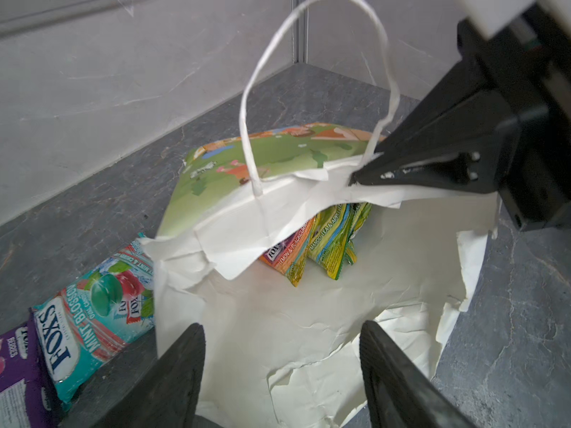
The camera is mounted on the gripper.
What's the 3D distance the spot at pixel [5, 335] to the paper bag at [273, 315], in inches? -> 11.7 inches
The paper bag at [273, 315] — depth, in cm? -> 27.3 centimeters
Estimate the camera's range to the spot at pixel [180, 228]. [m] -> 0.142 meters
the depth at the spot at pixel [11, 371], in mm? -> 243 millimeters
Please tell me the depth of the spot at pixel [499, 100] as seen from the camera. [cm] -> 10.7 centimeters
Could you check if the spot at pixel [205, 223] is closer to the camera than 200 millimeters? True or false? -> True
